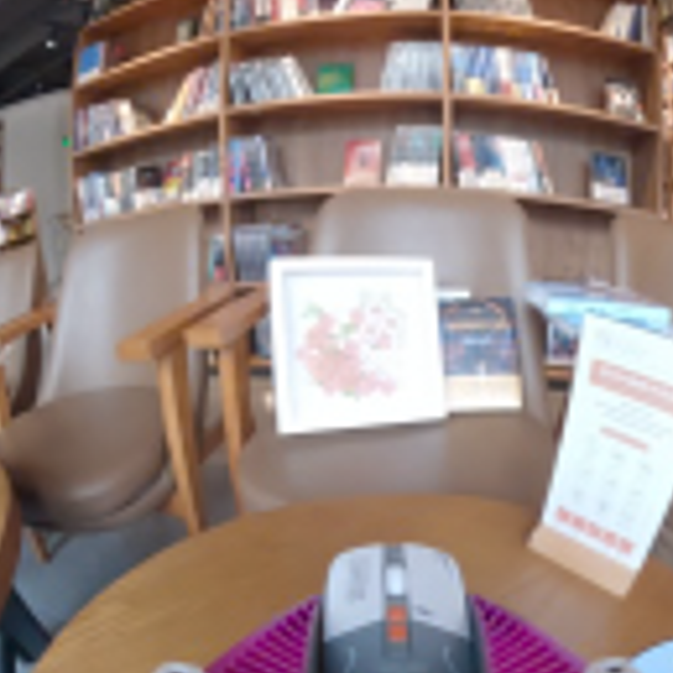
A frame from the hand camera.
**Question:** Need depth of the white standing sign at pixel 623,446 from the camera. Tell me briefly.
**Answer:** 11.1 in, roughly.

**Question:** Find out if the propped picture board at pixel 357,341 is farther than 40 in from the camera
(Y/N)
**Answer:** N

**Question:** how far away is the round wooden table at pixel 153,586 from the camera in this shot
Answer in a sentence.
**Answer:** The round wooden table at pixel 153,586 sits about 13.0 in away.

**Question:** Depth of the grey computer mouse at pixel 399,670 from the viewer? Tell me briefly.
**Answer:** 3.8 in from the camera.

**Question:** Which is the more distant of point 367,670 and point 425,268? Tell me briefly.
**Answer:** Point 425,268.

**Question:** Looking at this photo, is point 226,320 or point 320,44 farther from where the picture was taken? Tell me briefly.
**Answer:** Probably point 320,44.

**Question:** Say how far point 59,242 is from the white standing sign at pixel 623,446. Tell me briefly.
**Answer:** Best guess: 214.6 in.

